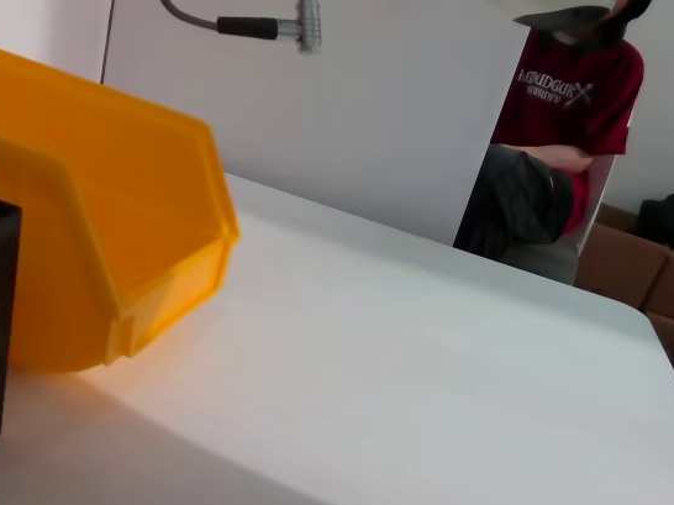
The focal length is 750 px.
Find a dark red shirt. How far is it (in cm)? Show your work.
Pixel: (572, 98)
Endpoints: (563, 144), (575, 48)
Size in the image = √((575 − 563)² + (144 − 48)²) = 97 px
Physical size ≈ 26.4 cm
Distance from the camera = focal length × physical size / size in the image = 750 × 26.4 / 97 = 204.1 cm
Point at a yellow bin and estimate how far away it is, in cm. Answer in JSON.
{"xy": [112, 175], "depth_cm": 46.6}
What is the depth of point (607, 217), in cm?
280.4
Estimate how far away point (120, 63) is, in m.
0.798
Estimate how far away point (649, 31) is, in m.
2.572
